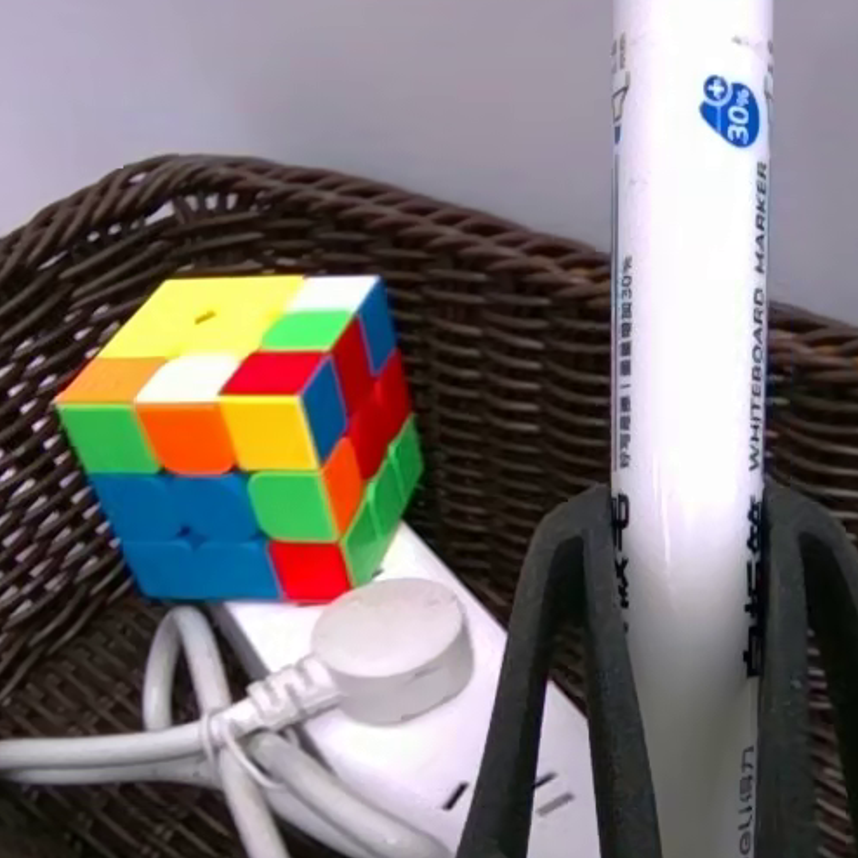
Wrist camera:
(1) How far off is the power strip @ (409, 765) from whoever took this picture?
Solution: 0.219 meters
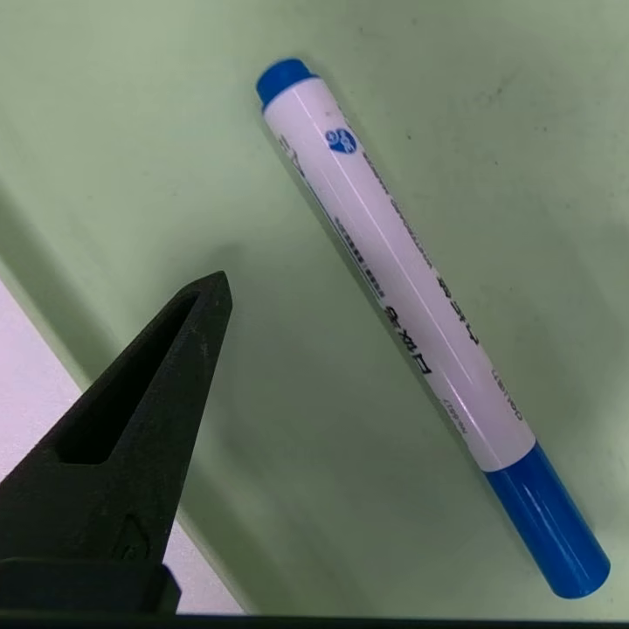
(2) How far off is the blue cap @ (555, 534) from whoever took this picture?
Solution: 0.137 meters
